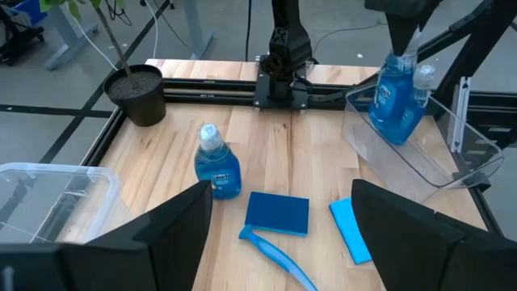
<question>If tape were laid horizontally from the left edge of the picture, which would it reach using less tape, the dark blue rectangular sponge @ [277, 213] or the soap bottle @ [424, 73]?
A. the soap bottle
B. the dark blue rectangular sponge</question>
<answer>B. the dark blue rectangular sponge</answer>
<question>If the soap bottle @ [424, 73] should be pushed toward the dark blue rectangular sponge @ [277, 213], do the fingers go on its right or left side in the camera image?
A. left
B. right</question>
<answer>B. right</answer>
